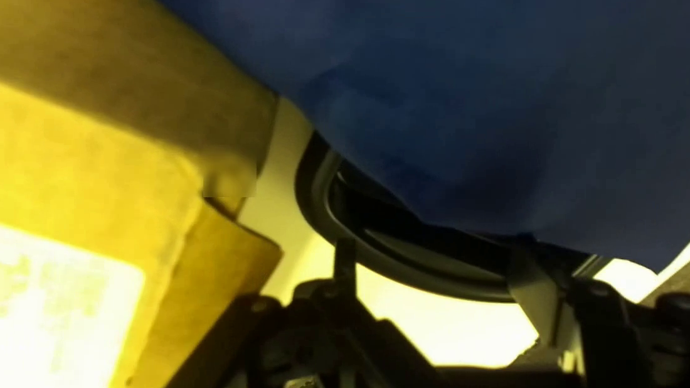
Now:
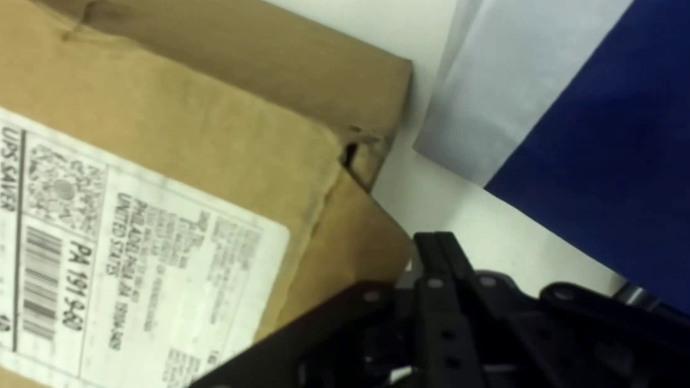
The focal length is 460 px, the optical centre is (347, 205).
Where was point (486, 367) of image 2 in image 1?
on the gripper
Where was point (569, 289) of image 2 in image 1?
on the gripper
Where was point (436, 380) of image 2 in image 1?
on the gripper
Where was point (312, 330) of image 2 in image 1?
on the gripper
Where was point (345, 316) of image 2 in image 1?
on the gripper
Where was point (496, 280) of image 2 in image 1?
on the gripper
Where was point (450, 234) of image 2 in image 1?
moved
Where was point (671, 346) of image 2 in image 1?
on the gripper
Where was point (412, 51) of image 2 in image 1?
out of view
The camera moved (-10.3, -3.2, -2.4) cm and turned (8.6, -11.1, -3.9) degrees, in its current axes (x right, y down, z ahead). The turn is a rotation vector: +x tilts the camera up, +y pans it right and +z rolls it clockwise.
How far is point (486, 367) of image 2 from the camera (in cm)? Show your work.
Same point in image 1: it moves with the camera, so can't triangulate
Depth by eye ≈ 10.0 cm
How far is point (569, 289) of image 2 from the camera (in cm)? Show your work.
Same point in image 1: it moves with the camera, so can't triangulate
Depth by eye ≈ 12.1 cm
